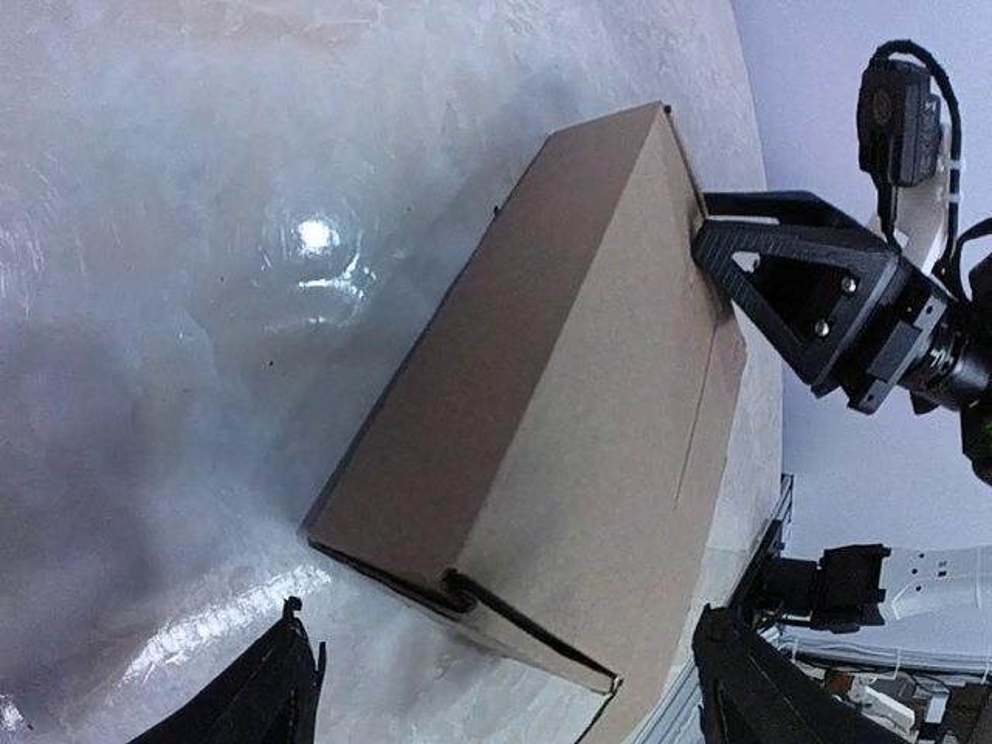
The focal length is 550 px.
Is 2 centimetres more than the distance from the fingertips to the cardboard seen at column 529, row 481? True or false?
False

